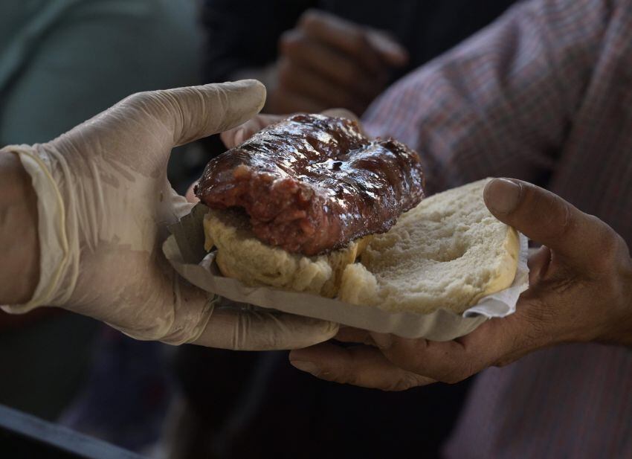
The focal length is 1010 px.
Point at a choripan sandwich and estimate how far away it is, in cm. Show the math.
Location: (349, 222)
Endpoints: (200, 179), (517, 264)
Span in pixels = sqrt((517 - 200)^2 + (264 - 179)^2) = 328 px
True span ≈ 16.4 cm
Depth = focal length * true span / span in pixels = 1010 * 16.4 / 328 = 50.5 cm
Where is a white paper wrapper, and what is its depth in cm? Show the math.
Location: (332, 309)
Endpoints: (172, 264), (514, 312)
Span in pixels = sqrt((514 - 172)^2 + (312 - 264)^2) = 345 px
True span ≈ 16.5 cm
Depth = focal length * true span / span in pixels = 1010 * 16.5 / 345 = 48.3 cm
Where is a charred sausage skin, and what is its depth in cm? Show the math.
Location: (314, 184)
Endpoints: (198, 184), (423, 184)
Span in pixels = 423 - 198 = 225 px
True span ≈ 11.3 cm
Depth = focal length * true span / span in pixels = 1010 * 11.3 / 225 = 50.7 cm
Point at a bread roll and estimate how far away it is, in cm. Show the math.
Location: (436, 257)
Endpoints: (338, 294), (512, 228)
Span in pixels = sqrt((512 - 338)^2 + (294 - 228)^2) = 186 px
True span ≈ 9.7 cm
Depth = focal length * true span / span in pixels = 1010 * 9.7 / 186 = 52.7 cm
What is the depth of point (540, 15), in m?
0.777
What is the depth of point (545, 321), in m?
0.549
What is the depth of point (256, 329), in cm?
51.1
